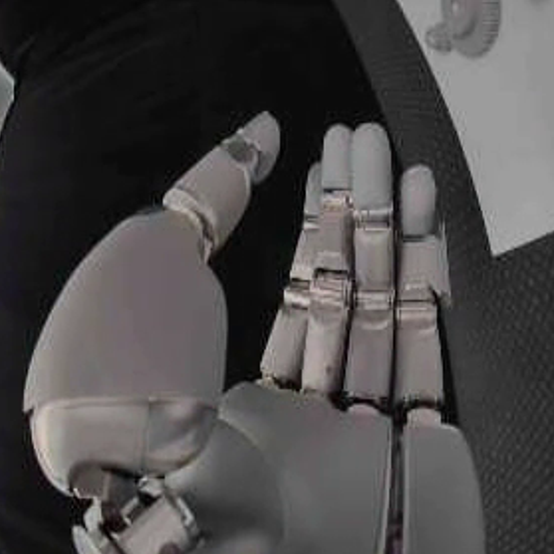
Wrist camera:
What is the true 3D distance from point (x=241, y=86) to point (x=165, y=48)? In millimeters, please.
454 millimeters

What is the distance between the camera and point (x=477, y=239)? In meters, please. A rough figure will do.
0.22 meters

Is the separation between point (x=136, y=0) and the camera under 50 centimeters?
nope

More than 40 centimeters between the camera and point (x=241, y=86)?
yep

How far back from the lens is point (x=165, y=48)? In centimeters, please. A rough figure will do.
95 centimeters

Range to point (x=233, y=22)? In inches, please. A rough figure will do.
37 inches

